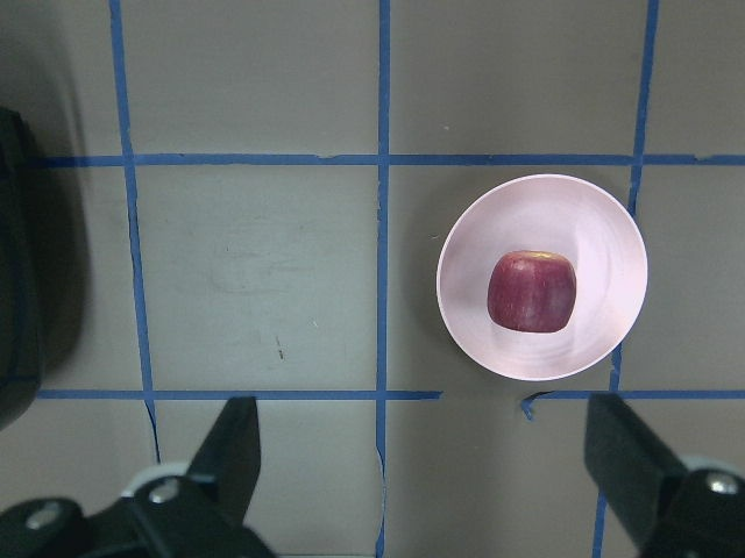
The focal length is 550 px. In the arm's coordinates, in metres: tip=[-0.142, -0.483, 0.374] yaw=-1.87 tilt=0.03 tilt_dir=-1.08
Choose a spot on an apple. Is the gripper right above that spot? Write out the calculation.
Apple: at (531, 295)
Going straight down, the gripper lands at: (393, 248)
Gap right in the image: about 0.113 m
Gap up in the image: about -0.032 m
Image right, in the arm's axes = (cos(yaw), sin(yaw)) = (cos(-1.87), sin(-1.87)) = (-0.295, -0.956)
Image up, in the arm's axes = (-sin(yaw), cos(yaw)) = (0.956, -0.295)
Move = gap right * image right + gap up * image up = 0.113 * (-0.295, -0.956) + (-0.032) * (0.956, -0.295) = (-0.064, -0.099) m
New position = tip + move = (-0.142, -0.483) + (-0.064, -0.099) = (-0.206, -0.582) m
Length of the move = sqrt((-0.064)^2 + (-0.099)^2) = 0.118 m
Lined up (within 0.02 m)? 0.118 >= 0.02, so no
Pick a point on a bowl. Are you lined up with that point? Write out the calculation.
Bowl: at (560, 214)
Going straight down, the gripper lands at: (393, 248)
Gap right in the image: about 0.155 m
Gap up in the image: about 0.031 m
Image right, in the arm's axes = (cos(yaw), sin(yaw)) = (cos(-1.87), sin(-1.87)) = (-0.295, -0.956)
Image up, in the arm's axes = (-sin(yaw), cos(yaw)) = (0.956, -0.295)
Move = gap right * image right + gap up * image up = 0.155 * (-0.295, -0.956) + 0.031 * (0.956, -0.295) = (-0.016, -0.157) m
New position = tip + move = (-0.142, -0.483) + (-0.016, -0.157) = (-0.158, -0.640) m
Length of the move = sqrt((-0.016)^2 + (-0.157)^2) = 0.158 m
Lined up (within 0.02 m)? 0.158 >= 0.02, so no
